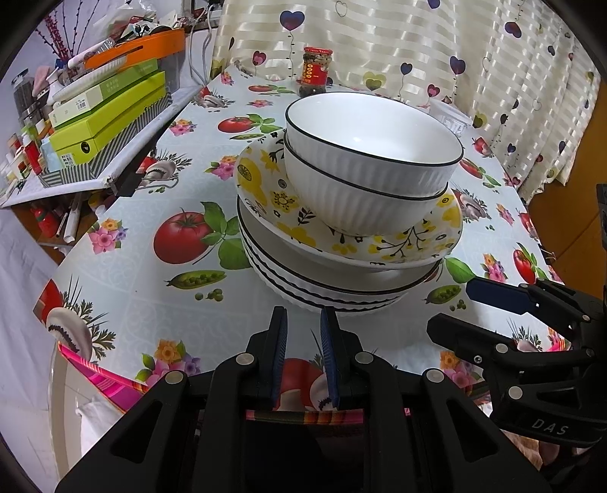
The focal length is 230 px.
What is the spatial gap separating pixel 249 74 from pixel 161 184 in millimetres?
527

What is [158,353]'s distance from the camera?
15.3 cm

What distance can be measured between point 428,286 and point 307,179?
172 mm

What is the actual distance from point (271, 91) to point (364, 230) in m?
0.542

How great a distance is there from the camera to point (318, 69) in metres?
0.399

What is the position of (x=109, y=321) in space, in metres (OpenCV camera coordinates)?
(-0.177, 0.062, 0.153)

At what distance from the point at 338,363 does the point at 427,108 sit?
82.9 centimetres

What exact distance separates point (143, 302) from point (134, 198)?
15.6 cm

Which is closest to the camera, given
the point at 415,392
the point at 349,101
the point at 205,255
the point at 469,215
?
the point at 415,392

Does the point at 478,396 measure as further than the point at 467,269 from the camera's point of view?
No

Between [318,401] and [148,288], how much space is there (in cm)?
17.6

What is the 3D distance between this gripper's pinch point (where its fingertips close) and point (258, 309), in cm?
6.8

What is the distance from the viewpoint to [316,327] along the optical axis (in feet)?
0.599

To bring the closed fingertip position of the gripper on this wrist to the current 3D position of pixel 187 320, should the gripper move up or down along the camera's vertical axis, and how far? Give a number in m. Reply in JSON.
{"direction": "down", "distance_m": 0.021}

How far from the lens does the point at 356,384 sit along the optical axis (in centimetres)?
6.8

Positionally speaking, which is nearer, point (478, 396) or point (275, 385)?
point (275, 385)

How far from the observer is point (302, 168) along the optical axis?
122 millimetres

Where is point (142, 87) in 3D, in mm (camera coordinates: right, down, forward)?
(-332, -349, 302)

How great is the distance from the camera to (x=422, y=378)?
0.065 metres

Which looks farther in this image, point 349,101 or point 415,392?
point 349,101

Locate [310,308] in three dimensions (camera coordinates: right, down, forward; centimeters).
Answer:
(0.6, 3.9, 16.6)

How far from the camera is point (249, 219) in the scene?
15.4cm

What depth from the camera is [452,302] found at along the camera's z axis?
206mm

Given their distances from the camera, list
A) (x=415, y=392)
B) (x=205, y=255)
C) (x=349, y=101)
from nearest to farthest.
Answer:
(x=415, y=392) → (x=349, y=101) → (x=205, y=255)

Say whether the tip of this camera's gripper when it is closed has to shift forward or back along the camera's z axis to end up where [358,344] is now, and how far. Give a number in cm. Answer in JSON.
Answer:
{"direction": "back", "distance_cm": 4.4}

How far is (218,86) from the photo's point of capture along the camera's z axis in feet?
1.420

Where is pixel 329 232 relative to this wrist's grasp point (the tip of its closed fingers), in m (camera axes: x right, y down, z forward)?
(0.021, -0.052, 0.045)
